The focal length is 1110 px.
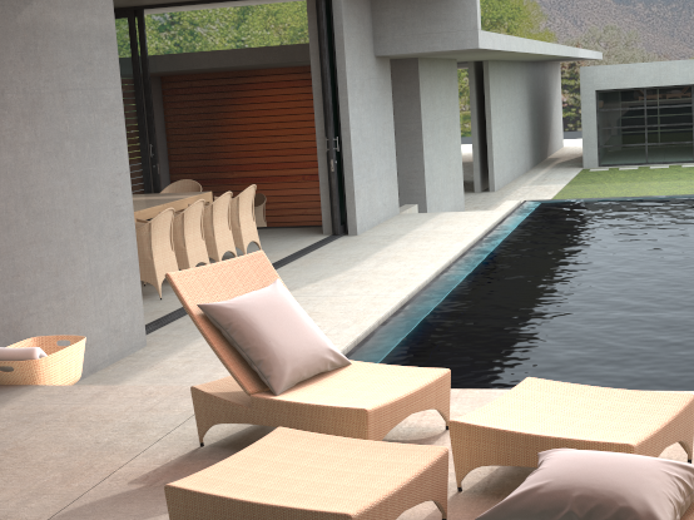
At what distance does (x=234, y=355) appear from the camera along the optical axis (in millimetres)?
5135

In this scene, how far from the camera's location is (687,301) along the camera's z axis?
30.0 feet

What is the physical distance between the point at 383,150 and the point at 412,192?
271 centimetres

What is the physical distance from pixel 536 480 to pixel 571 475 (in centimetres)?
11

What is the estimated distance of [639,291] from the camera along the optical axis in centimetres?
968

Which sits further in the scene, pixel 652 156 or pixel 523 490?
pixel 652 156

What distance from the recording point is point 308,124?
63.2ft

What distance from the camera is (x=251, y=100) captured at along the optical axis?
767 inches

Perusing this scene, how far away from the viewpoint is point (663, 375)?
275 inches

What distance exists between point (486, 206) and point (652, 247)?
1038cm

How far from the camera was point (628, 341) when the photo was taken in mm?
7927

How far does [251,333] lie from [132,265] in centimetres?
379

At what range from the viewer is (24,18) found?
7.34m

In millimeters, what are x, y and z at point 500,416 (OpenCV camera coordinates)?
(619, 631, 4452)

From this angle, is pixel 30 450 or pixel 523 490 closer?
pixel 523 490

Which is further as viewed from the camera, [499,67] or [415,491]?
[499,67]

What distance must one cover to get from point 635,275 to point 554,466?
741 cm

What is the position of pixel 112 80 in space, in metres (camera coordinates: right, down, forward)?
(-1.78, -1.36, 8.44)

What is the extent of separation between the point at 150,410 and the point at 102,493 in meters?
1.22

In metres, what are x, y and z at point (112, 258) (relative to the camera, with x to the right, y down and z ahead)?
(-1.77, -0.01, 8.39)

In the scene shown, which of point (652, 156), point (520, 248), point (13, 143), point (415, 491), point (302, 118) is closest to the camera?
point (415, 491)

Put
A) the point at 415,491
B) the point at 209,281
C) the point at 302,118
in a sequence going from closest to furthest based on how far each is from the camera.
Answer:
the point at 415,491 < the point at 209,281 < the point at 302,118

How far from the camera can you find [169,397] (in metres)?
6.15
